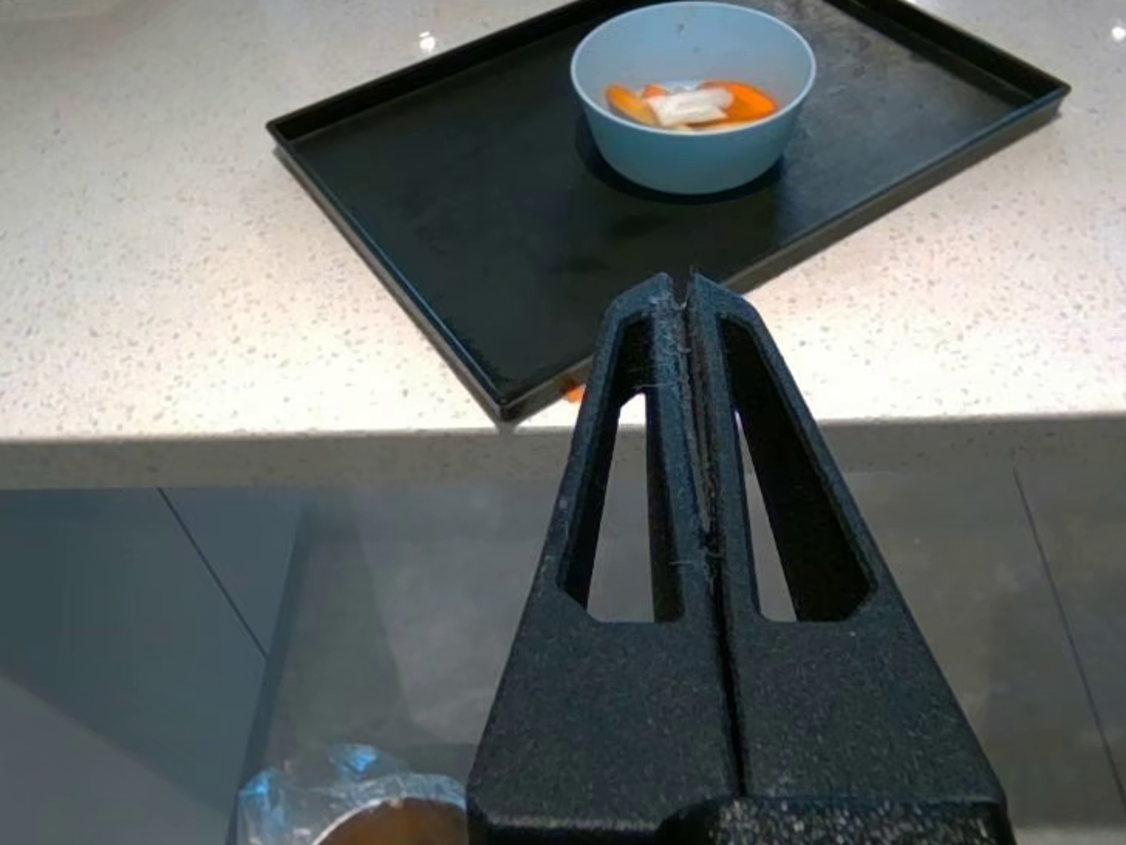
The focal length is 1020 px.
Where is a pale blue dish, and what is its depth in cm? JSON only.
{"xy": [672, 44], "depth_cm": 55.5}
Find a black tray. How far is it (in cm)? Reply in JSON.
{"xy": [444, 160], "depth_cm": 54.0}
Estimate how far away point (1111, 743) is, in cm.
113.0
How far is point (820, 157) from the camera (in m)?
0.536
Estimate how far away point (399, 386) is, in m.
0.442
